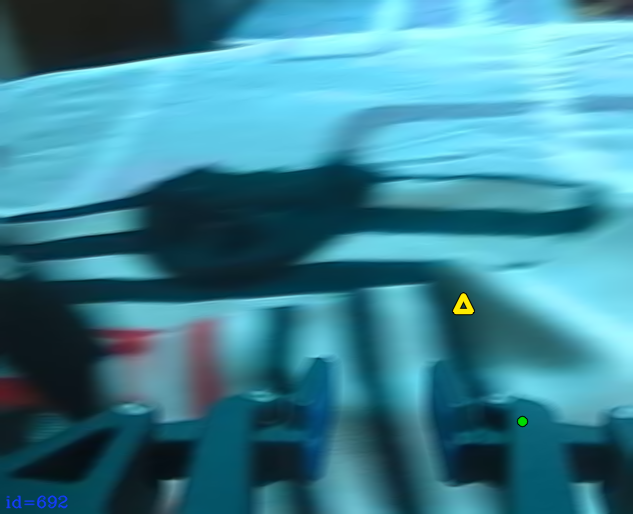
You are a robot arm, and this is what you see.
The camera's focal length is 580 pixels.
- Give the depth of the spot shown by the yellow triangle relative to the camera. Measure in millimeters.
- 252 mm
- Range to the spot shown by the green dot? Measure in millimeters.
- 86 mm
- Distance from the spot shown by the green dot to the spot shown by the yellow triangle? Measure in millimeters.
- 170 mm
